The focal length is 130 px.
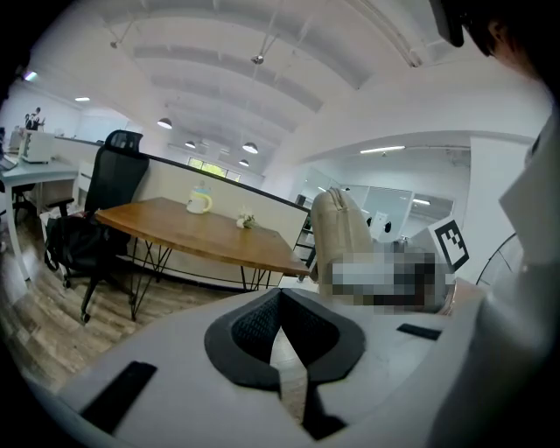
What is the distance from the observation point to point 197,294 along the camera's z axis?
972mm

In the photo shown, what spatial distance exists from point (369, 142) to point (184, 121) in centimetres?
654.8

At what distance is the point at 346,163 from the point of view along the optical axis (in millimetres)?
3864

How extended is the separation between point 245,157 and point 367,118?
229.58 inches

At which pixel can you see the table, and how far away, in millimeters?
[192,232], 524 millimeters

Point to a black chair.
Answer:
(114, 176)

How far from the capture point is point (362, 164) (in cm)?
330.3

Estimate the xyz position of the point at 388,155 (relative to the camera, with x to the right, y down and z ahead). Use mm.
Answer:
(2575, -1623, 2422)

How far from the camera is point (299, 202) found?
111.95 inches

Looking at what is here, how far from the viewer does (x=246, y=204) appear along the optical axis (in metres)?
1.050

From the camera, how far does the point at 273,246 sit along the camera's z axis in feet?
2.505

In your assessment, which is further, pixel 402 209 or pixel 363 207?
pixel 363 207

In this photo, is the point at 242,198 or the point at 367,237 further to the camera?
the point at 242,198

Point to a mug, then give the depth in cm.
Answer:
[199, 204], 76.9 cm

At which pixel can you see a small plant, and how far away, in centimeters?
(246,220), 86.8 centimeters

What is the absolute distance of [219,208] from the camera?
0.975 metres

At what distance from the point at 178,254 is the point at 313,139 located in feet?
10.871

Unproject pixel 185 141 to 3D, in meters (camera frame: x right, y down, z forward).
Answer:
(-4.164, -3.600, 4.500)

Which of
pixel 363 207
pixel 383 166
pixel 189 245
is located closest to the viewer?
pixel 189 245

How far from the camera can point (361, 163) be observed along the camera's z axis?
3.326 m

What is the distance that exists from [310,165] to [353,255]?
13.931 feet
